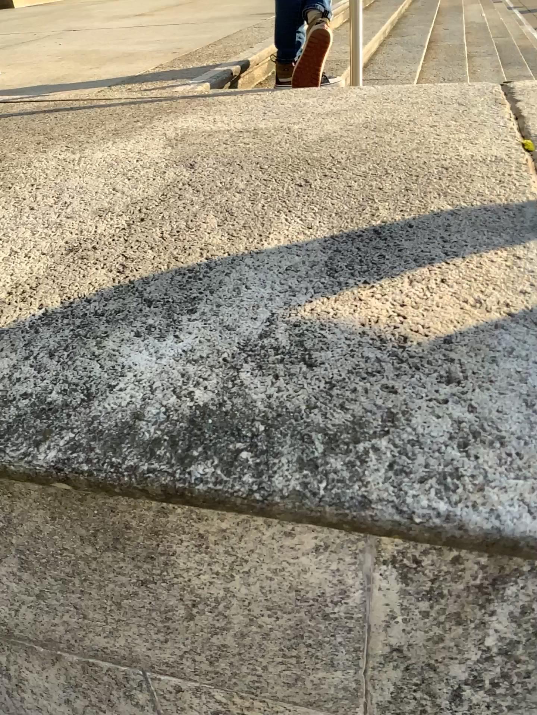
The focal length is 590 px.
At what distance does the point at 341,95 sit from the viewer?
1489mm

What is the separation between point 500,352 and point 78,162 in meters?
0.87

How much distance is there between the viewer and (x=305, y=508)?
0.42m

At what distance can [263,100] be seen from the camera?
1.50 metres

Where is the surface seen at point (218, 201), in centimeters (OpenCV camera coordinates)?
(-7, -22, 86)

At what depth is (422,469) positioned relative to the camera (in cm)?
43

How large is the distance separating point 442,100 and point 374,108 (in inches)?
6.5

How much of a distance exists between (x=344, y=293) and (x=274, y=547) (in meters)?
0.28

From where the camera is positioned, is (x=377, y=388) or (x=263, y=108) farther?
(x=263, y=108)

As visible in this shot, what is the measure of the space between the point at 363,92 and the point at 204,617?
4.21 ft

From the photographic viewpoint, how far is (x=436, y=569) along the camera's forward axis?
1.96ft

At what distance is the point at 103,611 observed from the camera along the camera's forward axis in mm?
822

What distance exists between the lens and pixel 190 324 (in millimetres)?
605

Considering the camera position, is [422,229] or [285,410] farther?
[422,229]

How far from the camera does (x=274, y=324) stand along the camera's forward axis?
1.94 ft

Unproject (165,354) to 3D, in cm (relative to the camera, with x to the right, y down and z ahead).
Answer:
(-10, 0, 57)

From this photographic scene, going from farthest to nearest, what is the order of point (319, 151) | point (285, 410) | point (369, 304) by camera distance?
point (319, 151) → point (369, 304) → point (285, 410)

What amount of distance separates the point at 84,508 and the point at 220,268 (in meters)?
0.32

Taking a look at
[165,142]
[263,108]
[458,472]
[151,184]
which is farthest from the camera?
[263,108]

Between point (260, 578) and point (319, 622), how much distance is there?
0.32 feet

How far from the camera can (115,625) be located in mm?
839

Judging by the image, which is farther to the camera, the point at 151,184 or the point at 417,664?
the point at 151,184

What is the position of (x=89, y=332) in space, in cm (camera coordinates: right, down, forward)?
(-18, -2, 61)
